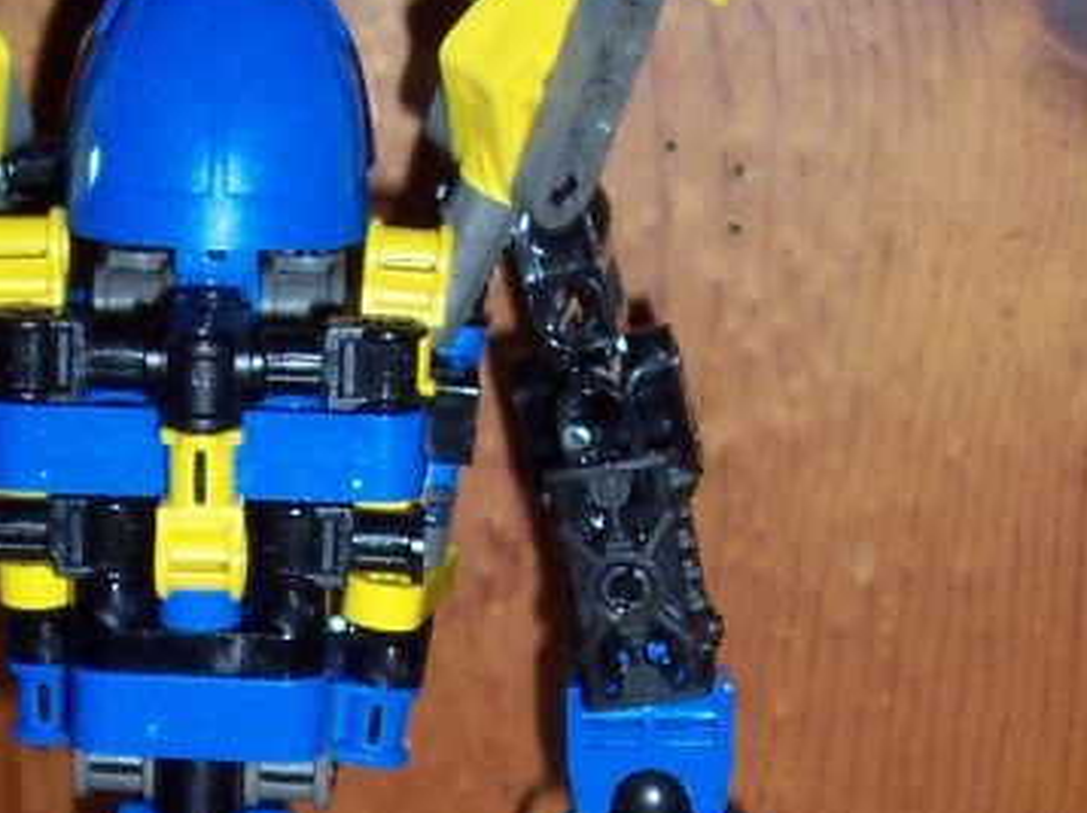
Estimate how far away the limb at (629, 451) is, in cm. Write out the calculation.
Endpoints: (562, 226), (667, 701)
Actual span ≈ 4.9 cm
Span in pixels = √((667 - 562)² + (701 - 226)²) = 486 px
Focal length ≈ 3900 px
Depth = focal length · actual span / span in pixels = 3900 · 4.9 / 486 = 39.3 cm
